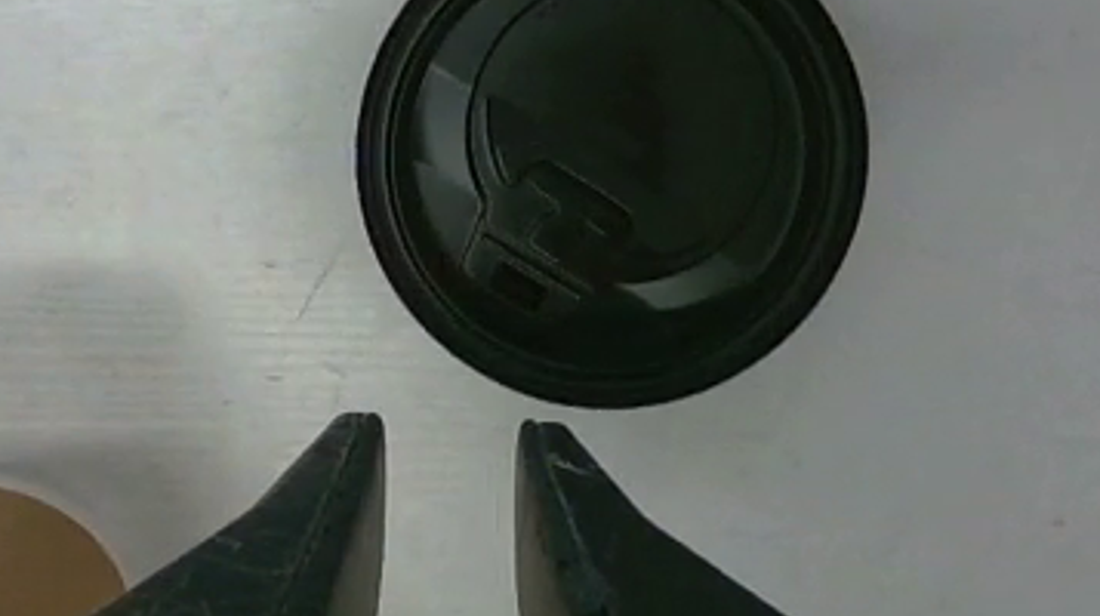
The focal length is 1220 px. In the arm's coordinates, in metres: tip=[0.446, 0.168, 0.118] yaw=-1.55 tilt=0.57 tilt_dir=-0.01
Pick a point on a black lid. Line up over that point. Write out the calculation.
Black lid: pixel (614, 118)
Where the gripper would land: (443, 253)
Error right in the picture ~ 0.033 m
Error up in the picture ~ 0.025 m
Picture right, in the arm's axes = (cos(yaw), sin(yaw)) = (cos(-1.55), sin(-1.55)) = (0.021, -1.000)
Picture up, in the arm's axes = (-sin(yaw), cos(yaw)) = (1.000, 0.021)
Move = error right * picture right + error up * picture up = 0.033 * (0.021, -1.000) + 0.025 * (1.000, 0.021) = (0.026, -0.032) m
New position = tip + move = (0.446, 0.168) + (0.026, -0.032) = (0.472, 0.136) m
Distance to move = sqrt(0.026**2 + (-0.032)**2) = 0.041 m
Lined up before moving (within 0.02 m)? 0.041 >= 0.02, so no
